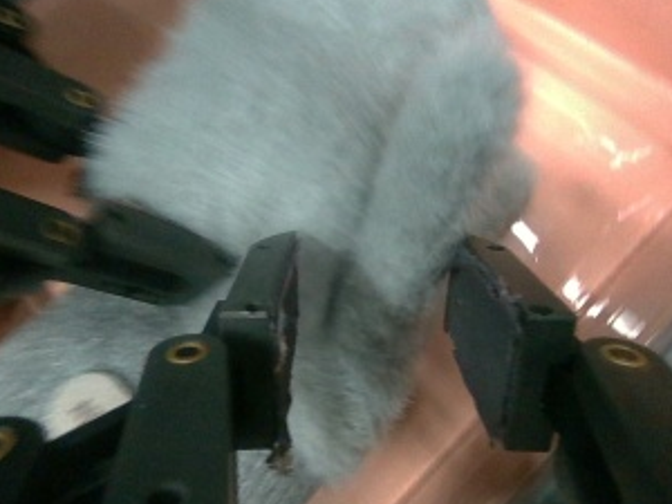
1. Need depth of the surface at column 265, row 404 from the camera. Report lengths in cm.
7.3 centimetres
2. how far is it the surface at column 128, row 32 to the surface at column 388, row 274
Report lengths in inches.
5.8 inches
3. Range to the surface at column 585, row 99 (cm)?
18.6 centimetres
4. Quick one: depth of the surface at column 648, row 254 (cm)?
16.4 centimetres
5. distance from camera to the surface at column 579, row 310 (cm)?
16.4 centimetres
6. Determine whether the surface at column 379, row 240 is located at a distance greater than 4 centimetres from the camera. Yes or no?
yes
